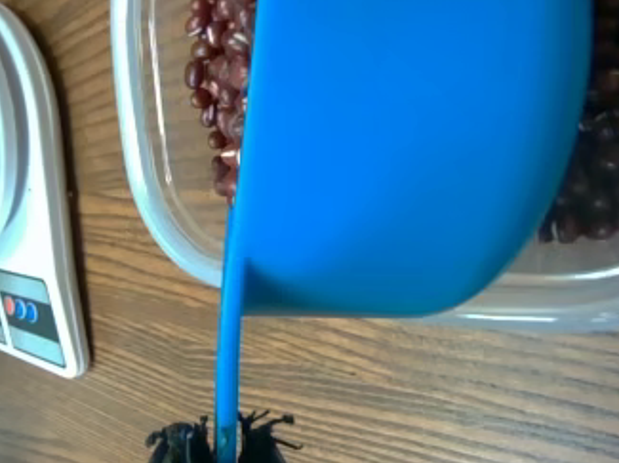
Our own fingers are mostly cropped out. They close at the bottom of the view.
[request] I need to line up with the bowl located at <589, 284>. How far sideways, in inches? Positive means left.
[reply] -2.5
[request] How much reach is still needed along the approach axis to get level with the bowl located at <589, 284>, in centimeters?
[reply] 2.6
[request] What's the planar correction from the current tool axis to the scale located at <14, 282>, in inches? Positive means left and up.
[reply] (5.3, -4.4)
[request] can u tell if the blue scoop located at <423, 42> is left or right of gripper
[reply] right
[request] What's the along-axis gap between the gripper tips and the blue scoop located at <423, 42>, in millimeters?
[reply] 21
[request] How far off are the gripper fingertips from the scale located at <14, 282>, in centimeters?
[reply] 30.8
